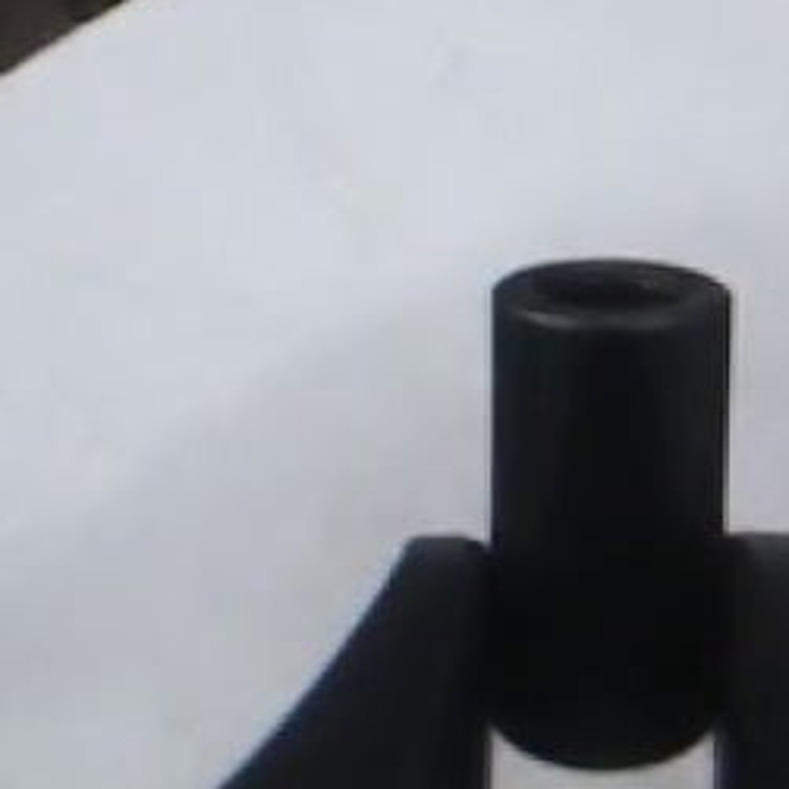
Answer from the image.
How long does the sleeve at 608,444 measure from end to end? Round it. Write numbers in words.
Four centimetres
